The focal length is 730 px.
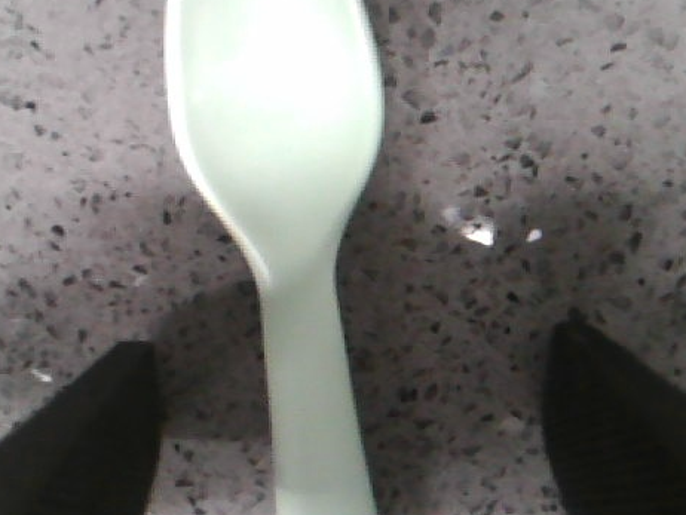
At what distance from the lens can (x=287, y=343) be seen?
0.380ft

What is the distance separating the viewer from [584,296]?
0.123m

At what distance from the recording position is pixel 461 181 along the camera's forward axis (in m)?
0.120

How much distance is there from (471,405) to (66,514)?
2.64 inches

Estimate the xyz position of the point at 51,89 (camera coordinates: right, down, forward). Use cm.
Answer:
(-4.7, -2.7, 11.9)

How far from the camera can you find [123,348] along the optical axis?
0.112 m

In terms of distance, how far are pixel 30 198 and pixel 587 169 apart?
9.2cm

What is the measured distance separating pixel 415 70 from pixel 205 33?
33mm

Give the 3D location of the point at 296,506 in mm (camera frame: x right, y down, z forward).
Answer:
(-7, 40, 123)

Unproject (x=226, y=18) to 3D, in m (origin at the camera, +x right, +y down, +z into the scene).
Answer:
(-0.017, -0.035, 0.105)

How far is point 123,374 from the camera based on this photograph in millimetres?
104

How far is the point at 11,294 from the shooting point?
0.414ft

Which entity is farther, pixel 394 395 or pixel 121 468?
pixel 394 395

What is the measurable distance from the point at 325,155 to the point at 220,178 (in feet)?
0.054

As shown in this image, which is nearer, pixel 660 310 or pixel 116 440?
pixel 116 440

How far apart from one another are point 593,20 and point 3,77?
95 mm

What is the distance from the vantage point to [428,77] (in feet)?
0.382

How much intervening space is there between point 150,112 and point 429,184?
0.047m

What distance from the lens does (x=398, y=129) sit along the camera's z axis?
0.388 ft

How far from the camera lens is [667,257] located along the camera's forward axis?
12.1cm

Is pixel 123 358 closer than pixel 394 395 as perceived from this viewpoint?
Yes
